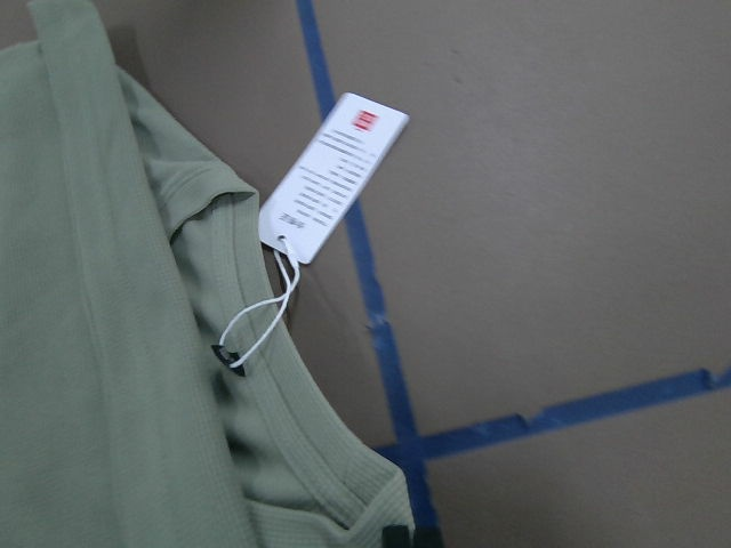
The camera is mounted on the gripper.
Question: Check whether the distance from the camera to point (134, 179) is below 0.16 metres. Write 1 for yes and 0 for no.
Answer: 0

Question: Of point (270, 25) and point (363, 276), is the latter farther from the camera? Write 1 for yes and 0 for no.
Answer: 0

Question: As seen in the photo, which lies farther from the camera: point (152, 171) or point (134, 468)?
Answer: point (152, 171)

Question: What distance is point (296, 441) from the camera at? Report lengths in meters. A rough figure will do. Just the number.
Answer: 0.21

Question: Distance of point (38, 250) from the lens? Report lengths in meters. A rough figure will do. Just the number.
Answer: 0.28

